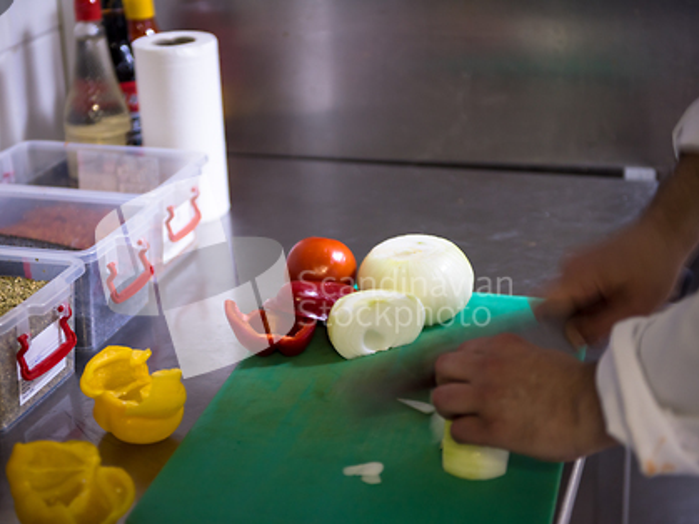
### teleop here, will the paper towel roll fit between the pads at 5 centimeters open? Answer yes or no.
No

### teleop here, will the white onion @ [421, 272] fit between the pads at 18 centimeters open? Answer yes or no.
Yes

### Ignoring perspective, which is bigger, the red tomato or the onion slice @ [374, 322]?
onion slice

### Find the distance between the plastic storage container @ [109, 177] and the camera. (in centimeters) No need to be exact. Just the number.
132

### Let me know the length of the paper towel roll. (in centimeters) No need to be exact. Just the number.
21

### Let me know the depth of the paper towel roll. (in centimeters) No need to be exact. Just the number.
131

